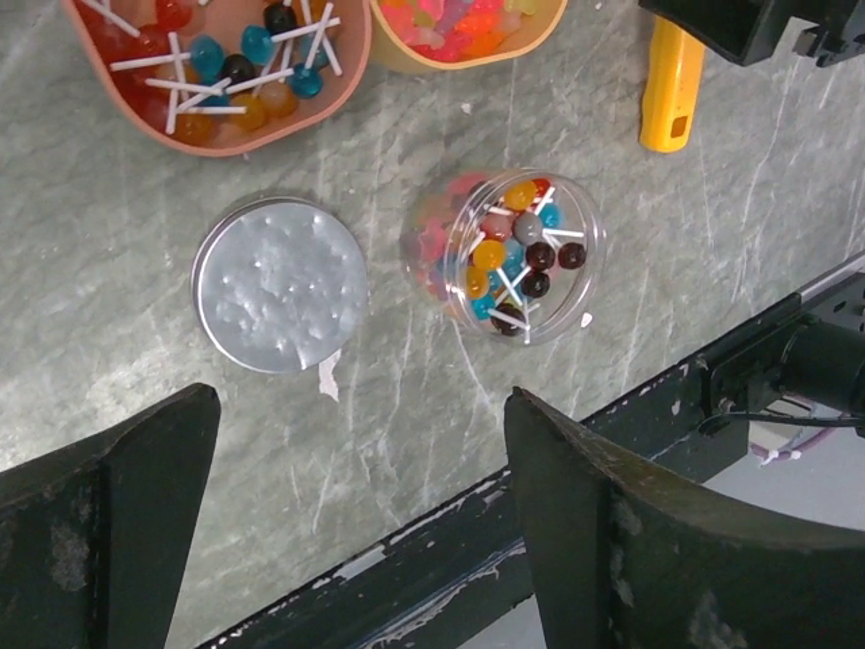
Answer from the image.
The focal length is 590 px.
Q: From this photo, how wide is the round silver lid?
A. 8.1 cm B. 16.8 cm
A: A
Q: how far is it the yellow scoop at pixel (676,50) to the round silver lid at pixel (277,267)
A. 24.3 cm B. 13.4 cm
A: A
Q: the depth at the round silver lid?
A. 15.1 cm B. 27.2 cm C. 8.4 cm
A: B
